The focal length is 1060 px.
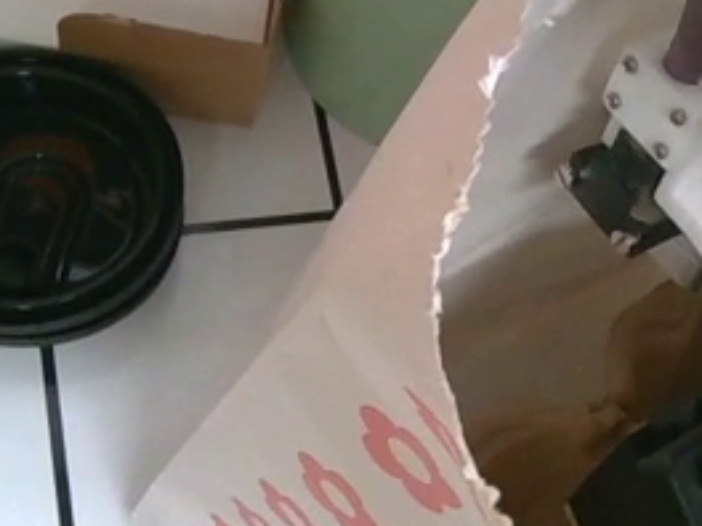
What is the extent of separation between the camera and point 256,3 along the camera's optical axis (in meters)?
0.37

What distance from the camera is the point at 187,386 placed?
0.35 m

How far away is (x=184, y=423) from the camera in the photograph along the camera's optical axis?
345mm

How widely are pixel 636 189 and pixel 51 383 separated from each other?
21.3 centimetres

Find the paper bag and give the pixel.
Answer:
(344,450)

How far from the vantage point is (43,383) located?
0.34 meters

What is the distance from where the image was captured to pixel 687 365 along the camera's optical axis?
0.939ft

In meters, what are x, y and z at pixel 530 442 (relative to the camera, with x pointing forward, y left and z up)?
(0.288, -0.050, -0.050)

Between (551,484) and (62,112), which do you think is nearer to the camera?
(551,484)

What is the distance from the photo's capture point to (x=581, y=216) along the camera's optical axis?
24.2 centimetres

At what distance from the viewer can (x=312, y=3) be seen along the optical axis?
0.36m

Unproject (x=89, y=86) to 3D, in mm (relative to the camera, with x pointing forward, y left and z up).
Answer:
(340, 79, 54)

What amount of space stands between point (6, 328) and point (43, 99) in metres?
0.07

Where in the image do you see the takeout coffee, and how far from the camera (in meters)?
(19, 192), 0.340 meters

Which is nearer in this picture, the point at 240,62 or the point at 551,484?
the point at 551,484

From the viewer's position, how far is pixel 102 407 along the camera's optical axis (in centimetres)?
34.3

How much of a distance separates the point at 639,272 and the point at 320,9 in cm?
14.9

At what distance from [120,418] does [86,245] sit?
0.06 meters
